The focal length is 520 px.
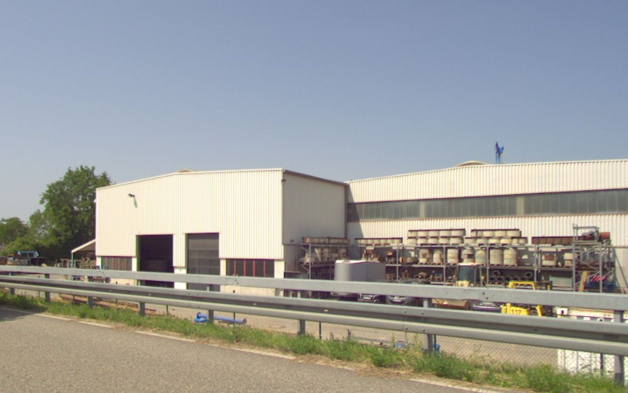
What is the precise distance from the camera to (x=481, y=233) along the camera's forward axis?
35.5 metres

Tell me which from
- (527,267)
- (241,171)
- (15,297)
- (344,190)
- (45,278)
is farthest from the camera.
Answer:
(344,190)

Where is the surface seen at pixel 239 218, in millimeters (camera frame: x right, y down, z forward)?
(-5275, 1511, 36482)

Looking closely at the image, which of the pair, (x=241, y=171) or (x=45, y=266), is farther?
(x=241, y=171)

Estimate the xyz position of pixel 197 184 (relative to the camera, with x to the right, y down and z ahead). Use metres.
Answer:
(-8.76, -0.89, 38.79)

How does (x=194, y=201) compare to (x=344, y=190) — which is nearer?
(x=194, y=201)

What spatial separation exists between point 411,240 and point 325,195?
6.97m

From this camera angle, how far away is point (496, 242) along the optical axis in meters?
34.9

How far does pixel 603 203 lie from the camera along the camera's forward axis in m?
33.5

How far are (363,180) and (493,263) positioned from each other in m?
11.7

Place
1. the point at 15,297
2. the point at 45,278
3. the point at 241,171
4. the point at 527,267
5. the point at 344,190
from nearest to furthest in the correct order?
the point at 15,297 → the point at 45,278 → the point at 527,267 → the point at 241,171 → the point at 344,190

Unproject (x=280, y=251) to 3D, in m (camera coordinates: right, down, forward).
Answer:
(-2.28, 3.51, 34.46)

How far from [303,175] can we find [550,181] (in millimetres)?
15691

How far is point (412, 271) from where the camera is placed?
128ft

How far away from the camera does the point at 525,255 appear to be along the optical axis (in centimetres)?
3525

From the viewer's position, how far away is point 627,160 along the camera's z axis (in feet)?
109

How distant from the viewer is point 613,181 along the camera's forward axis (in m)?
33.3

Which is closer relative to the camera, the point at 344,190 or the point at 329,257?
the point at 329,257

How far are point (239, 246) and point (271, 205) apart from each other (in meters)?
3.88

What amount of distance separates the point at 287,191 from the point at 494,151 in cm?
4858

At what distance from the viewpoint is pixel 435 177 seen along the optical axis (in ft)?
127

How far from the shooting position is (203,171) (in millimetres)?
38503

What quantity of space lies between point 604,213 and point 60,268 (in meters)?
31.7
